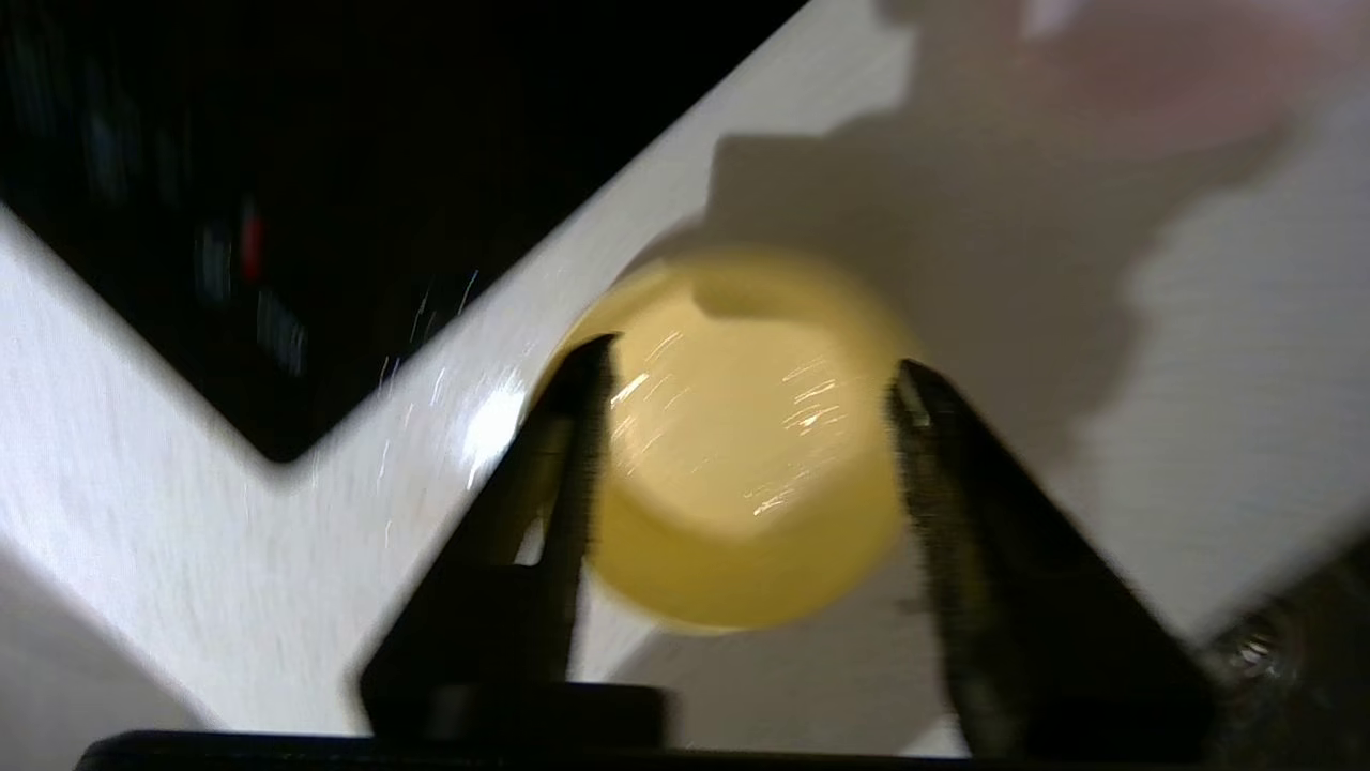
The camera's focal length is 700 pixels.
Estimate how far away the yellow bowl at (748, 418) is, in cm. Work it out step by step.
True size ≈ 13.1 cm
Edges: (728, 249), (773, 625)
Size in pixels = √((773 - 728)² + (625 - 249)²) = 379 px
Distance = focal length · true size / size in pixels = 700 · 13.1 / 379 = 24.2 cm
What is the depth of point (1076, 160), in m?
0.25
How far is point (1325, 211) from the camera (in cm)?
25.6
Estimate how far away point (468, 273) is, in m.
0.25
